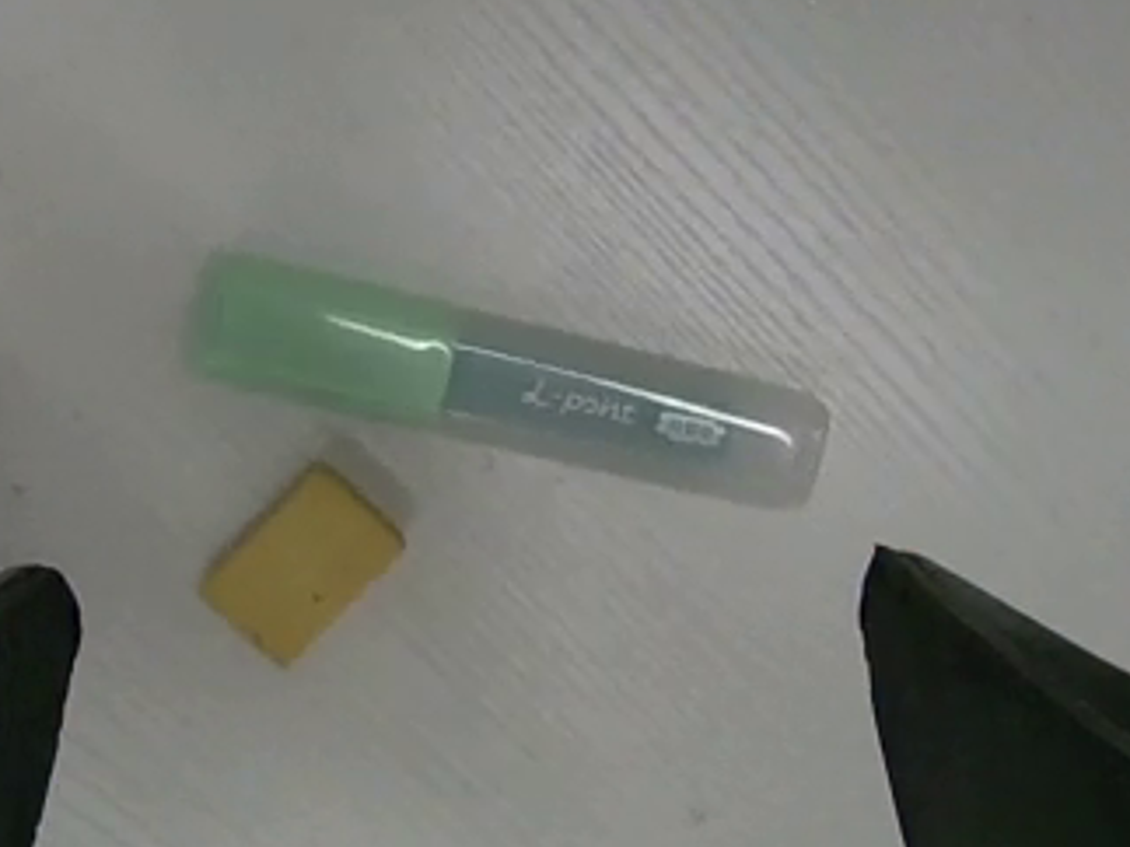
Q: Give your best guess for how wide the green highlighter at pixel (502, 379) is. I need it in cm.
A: 2.2 centimeters
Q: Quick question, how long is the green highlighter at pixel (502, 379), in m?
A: 0.123 meters
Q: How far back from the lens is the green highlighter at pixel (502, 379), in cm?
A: 24.9 centimeters
